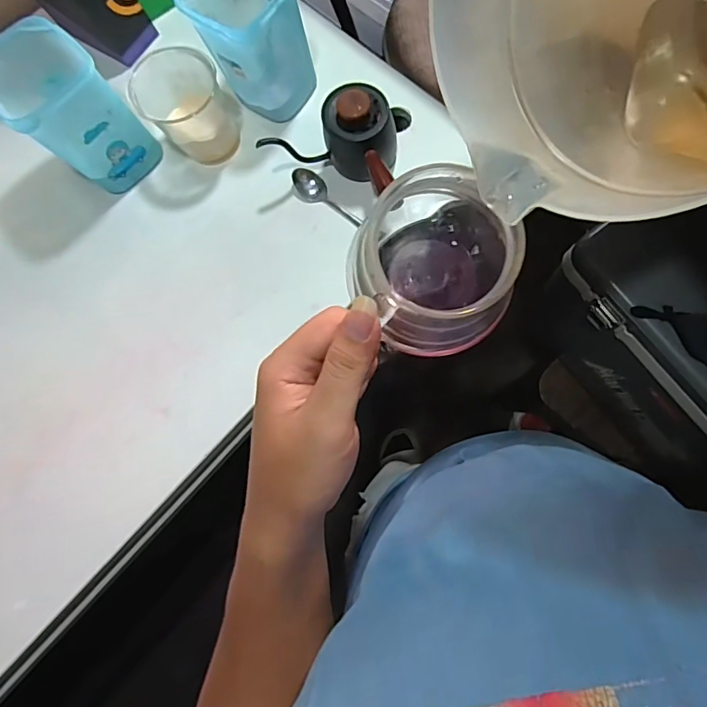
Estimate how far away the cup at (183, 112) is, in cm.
54.7
